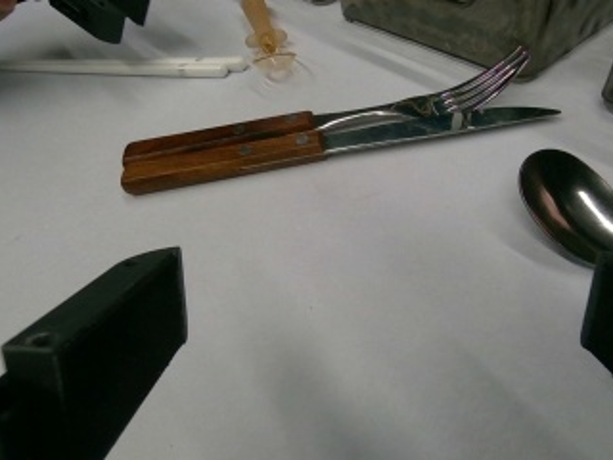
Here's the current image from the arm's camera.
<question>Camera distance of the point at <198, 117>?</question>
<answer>0.243 m</answer>
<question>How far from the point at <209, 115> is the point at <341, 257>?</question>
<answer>0.132 m</answer>
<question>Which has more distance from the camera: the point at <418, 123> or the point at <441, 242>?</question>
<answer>the point at <418, 123></answer>
